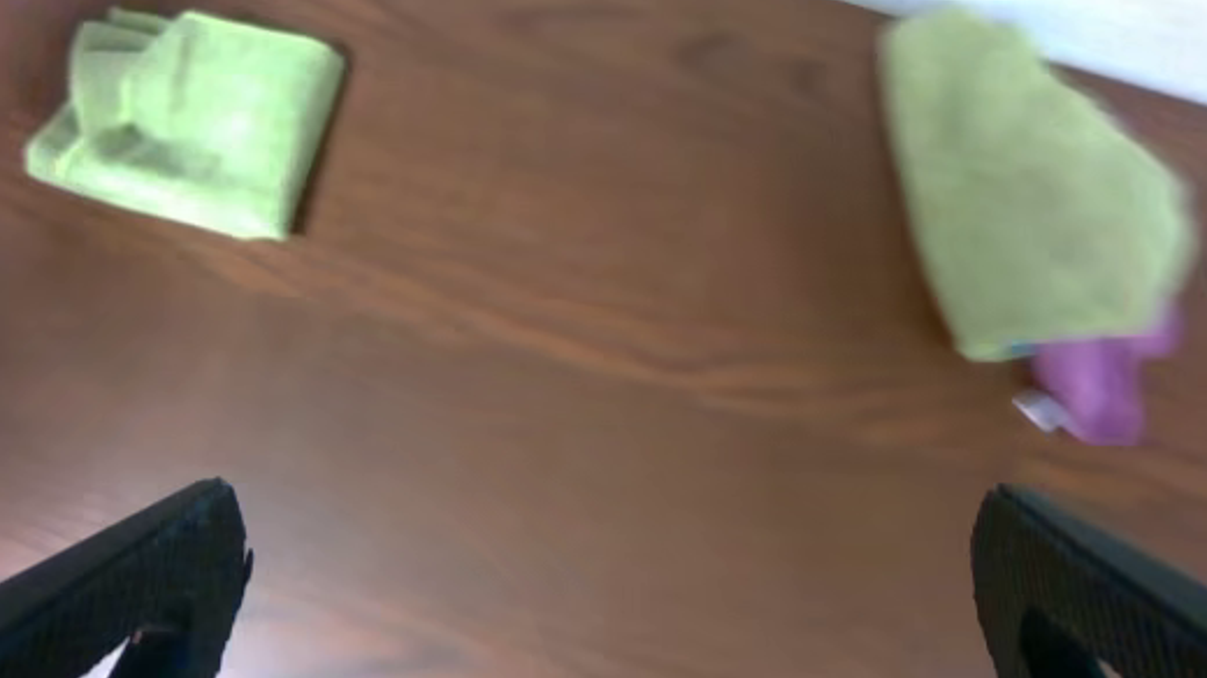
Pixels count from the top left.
If you covered the half of the photo that doesn't show the lime-green cloth near <182, 133>, which half would stay visible, right or left? Left
Which way, left or right, is the wrong direction to pan the camera to centre the purple cloth near <1085, 370>? Left
To bring the lime-green cloth near <182, 133> to the middle of the view, should the image content be dragged left or right? Right
